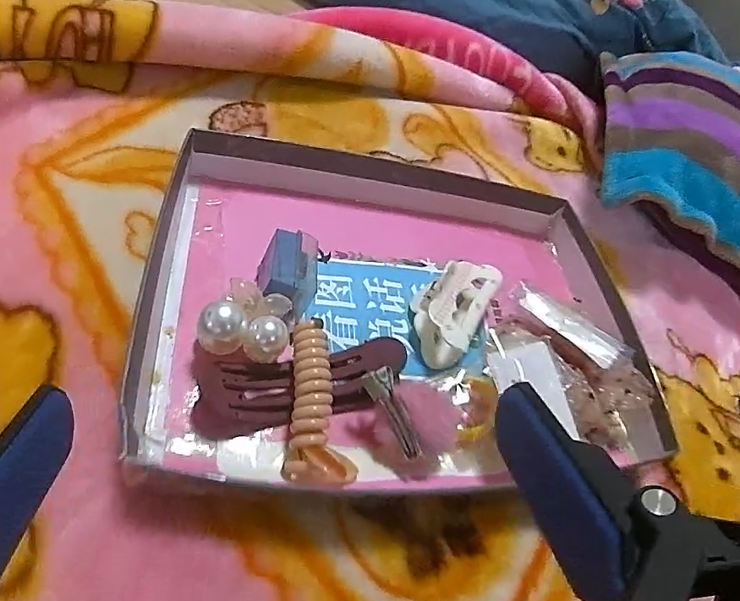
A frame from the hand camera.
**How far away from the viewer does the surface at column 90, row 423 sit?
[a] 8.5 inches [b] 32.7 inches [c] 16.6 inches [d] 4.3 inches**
a

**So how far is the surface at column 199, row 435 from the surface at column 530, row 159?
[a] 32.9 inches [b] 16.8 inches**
b

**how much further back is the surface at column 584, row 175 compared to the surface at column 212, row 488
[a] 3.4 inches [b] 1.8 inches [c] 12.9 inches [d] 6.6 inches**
c

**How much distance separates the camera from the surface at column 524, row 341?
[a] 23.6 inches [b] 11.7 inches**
b

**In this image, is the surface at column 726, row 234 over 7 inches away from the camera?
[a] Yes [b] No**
a

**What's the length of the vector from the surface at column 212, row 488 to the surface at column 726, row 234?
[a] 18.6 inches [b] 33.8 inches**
a

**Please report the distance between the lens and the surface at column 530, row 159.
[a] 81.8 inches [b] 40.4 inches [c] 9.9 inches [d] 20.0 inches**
d

